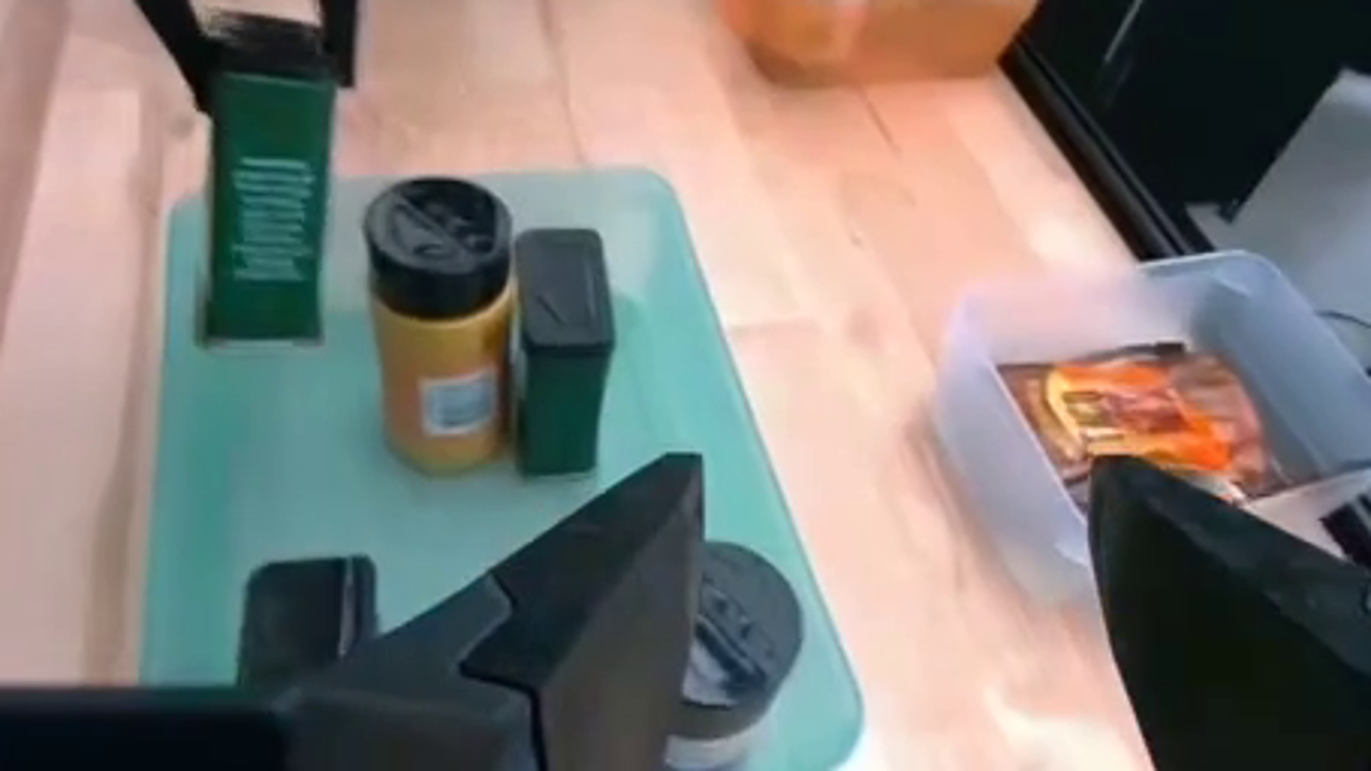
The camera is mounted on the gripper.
(1) How much does the dark block at pixel <561, 350> measure along its longest side? Reply in plain English.
Solution: I'd say 96 millimetres.
(2) How wide is the dark block at pixel <561, 350>, so I know how far to open the claw? Reply in plain English.
Solution: Best guess: 29 millimetres.
(3) Please report the distance between the lens and the black lid at pixel <438, 239>. Reply in plain English.
Solution: Around 303 millimetres.
(4) The tin at pixel <266, 209> and the dark block at pixel <561, 350>: distance? Reply in plain English.
Solution: Straight line: 101 millimetres.
(5) For this image, determine the depth of the black-lidded jar at pixel <730, 633>. Reply in plain English.
Solution: It's roughly 238 millimetres from the lens.
